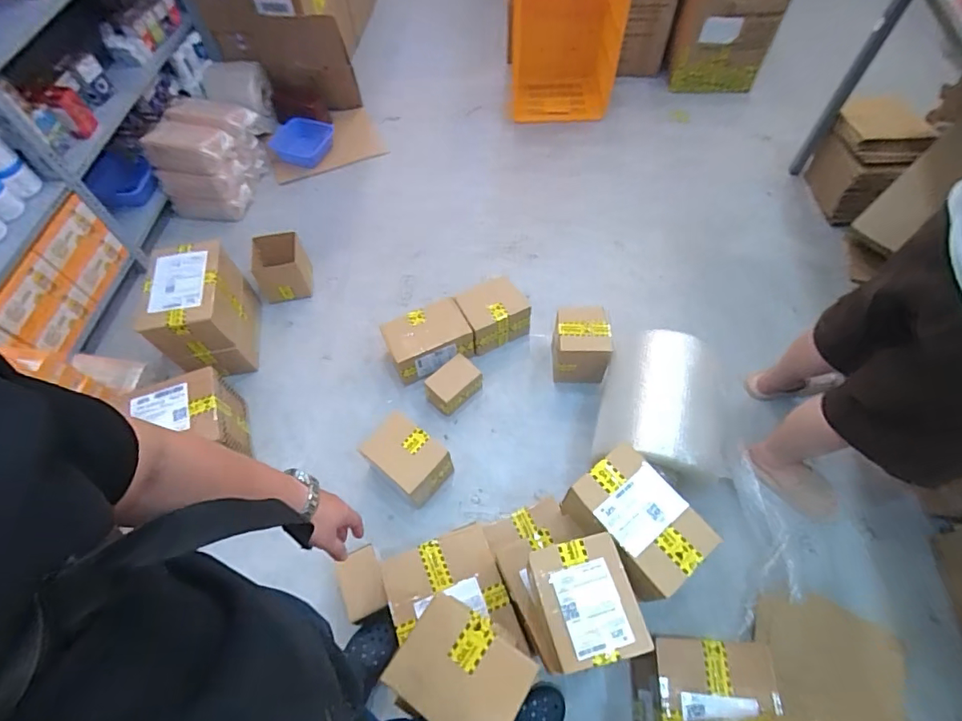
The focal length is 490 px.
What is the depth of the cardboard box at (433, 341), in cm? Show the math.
Endpoints: (389, 357), (467, 321)
Actual size ≈ 26.7 cm
Size in the image = √((467 − 389)² + (357 − 321)²) = 86 px
Distance = focal length × actual size / size in the image = 490 × 26.7 / 86 = 152.1 cm
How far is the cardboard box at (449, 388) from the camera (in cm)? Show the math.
Endpoints: (431, 403), (474, 365)
Actual size ≈ 17.5 cm
Size in the image = √((474 − 431)² + (403 − 365)²) = 57 px
Distance = focal length × actual size / size in the image = 490 × 17.5 / 57 = 150.4 cm
